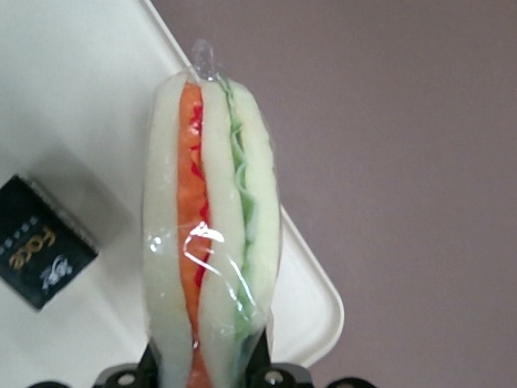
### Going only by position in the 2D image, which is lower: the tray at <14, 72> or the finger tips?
the finger tips

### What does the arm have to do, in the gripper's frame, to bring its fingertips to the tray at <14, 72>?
left by 14.2 cm, up by 11.7 cm, forward by 14.4 cm

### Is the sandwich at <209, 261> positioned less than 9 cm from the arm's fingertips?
yes

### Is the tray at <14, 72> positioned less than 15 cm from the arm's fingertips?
no

